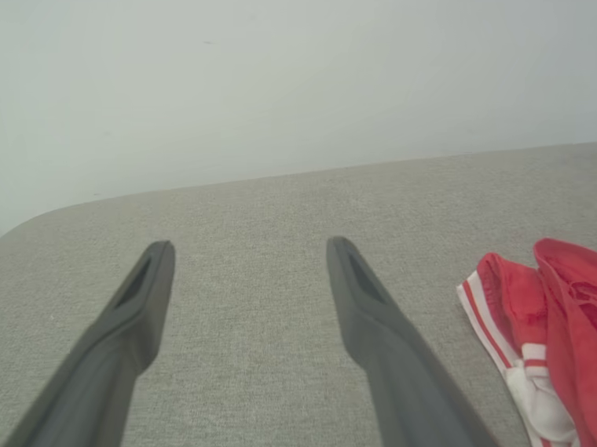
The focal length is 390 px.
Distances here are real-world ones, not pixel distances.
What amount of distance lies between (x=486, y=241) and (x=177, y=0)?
0.53 m

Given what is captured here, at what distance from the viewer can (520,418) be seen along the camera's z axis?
198mm

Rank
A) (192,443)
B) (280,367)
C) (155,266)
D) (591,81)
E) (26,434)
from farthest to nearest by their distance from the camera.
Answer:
(591,81), (280,367), (192,443), (155,266), (26,434)

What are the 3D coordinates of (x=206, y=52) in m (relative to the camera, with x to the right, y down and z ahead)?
(-0.144, -0.268, 0.586)

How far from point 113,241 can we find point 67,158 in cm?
39.5

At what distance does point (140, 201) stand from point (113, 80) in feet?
0.86

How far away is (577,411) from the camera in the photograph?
0.526 ft

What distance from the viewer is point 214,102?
62.4cm

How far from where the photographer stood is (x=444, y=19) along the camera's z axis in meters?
0.57

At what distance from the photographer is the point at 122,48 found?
579 mm

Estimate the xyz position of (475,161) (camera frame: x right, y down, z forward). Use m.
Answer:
(0.205, -0.072, 0.460)

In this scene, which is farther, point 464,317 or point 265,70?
point 265,70

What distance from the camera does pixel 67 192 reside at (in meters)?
0.71

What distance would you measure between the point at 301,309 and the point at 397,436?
20.7 cm

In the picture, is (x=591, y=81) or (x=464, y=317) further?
(x=591, y=81)

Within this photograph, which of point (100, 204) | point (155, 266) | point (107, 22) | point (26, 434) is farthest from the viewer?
point (107, 22)

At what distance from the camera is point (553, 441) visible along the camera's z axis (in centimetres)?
18.6

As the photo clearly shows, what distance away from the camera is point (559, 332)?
0.20 meters

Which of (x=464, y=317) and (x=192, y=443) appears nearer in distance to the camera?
(x=192, y=443)

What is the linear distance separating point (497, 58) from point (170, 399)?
2.123 ft

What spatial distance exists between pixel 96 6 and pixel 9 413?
22.42 inches

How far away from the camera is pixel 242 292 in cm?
29.0

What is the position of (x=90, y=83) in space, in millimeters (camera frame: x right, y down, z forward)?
(-343, -233, 604)
